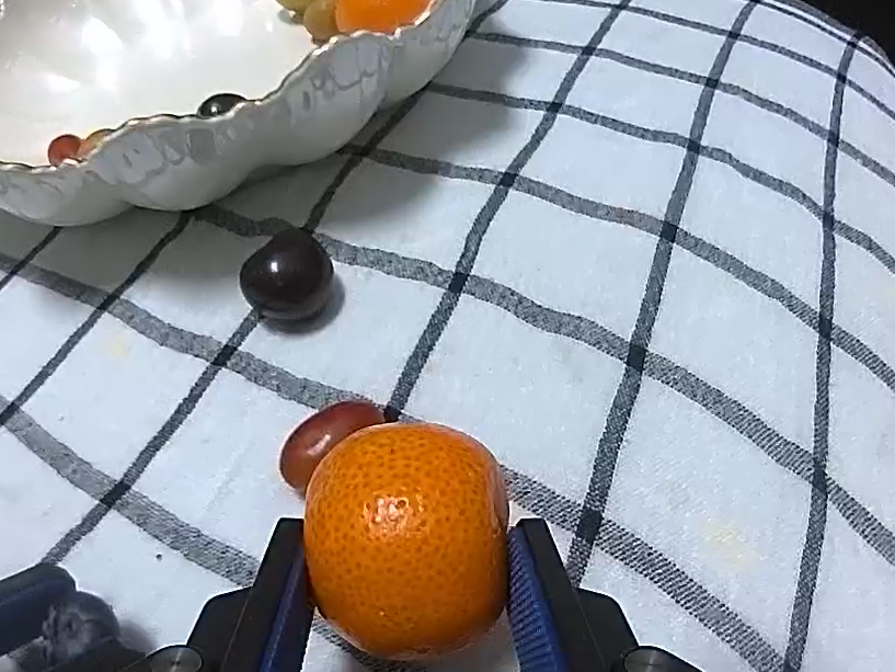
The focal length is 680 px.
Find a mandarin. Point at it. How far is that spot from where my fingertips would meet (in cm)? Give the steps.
Where the fingertips would meet: pixel (415, 542), depth ≈ 12.9 cm
Mandarin: pixel (406, 538), depth ≈ 10.4 cm
Forward = object depth - fingertip depth = 10.4 - 12.9 = -2.5 cm
Right of the fingertips ≈ -0.1 cm
Down from the fingertips ≈ -0.8 cm
Distance = sqrt(forward^2 + right^2 + down^2) = sqrt((-2.5)^2 + (-0.1)^2 + (-0.8)^2) = 2.6 cm
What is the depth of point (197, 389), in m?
0.20
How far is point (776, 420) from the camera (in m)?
0.16
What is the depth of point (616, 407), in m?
0.17
